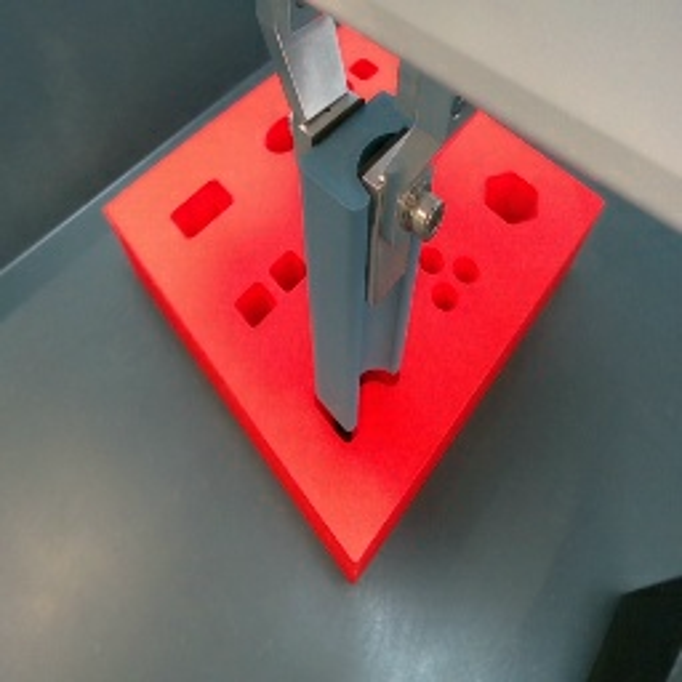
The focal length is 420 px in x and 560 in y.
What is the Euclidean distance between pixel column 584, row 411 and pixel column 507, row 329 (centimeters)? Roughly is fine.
Approximately 8 centimeters.
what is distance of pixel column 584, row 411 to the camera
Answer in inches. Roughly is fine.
Approximately 10 inches.
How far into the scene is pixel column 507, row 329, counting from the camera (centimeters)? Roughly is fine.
Approximately 22 centimeters.
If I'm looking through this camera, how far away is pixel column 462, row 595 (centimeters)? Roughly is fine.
Approximately 22 centimeters.
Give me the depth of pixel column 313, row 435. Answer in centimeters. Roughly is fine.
Approximately 20 centimeters.
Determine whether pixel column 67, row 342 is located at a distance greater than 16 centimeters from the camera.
Yes.
